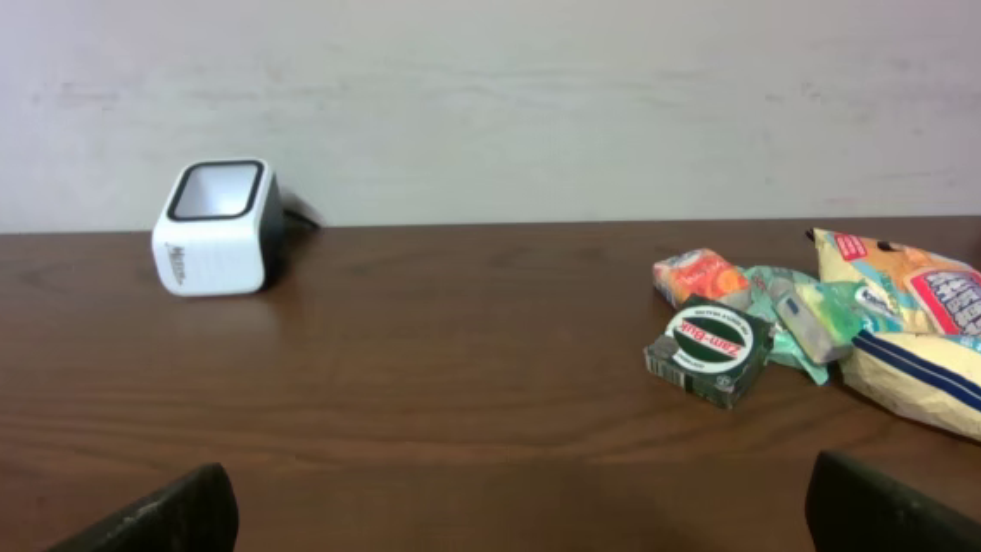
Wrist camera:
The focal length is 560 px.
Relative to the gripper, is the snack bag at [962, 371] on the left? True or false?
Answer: false
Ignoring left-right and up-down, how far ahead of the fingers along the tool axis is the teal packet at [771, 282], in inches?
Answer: approx. 13.1 inches
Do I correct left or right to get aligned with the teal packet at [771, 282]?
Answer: right
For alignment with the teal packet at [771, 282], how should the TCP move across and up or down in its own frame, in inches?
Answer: right 7.9 inches, down 3.6 inches
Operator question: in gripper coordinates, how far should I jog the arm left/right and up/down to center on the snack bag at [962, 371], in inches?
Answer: right 10.0 inches, down 3.6 inches
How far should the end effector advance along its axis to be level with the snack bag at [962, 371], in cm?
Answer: approx. 20.2 centimeters
